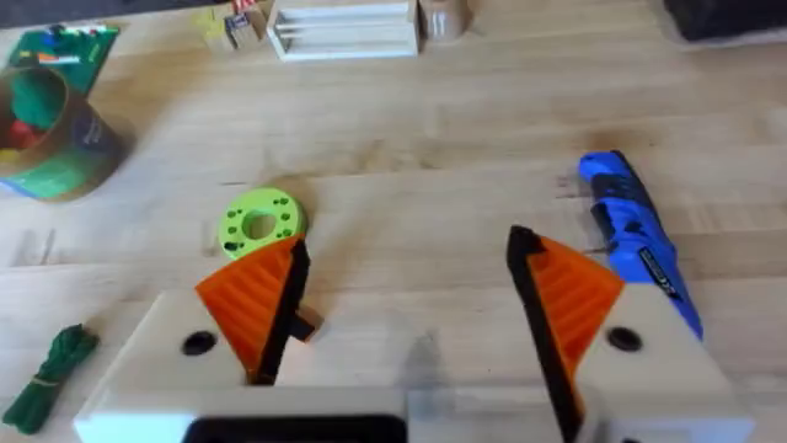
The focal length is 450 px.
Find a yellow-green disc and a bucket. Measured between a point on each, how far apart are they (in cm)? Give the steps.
Yellow-green disc: at (266, 209), depth ≈ 48.7 cm
Bucket: at (67, 164), depth ≈ 49.8 cm
Offset in the image plane ≈ 23.0 cm
Depth offset = 49.8 - 48.7 = 1.1 cm
Total distance = √(offset in the image plane² + depth offset²) = √(23.0² + 1.1²) = 23.0 cm
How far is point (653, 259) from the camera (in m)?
0.383
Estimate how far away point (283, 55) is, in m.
0.603
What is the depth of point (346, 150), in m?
0.529
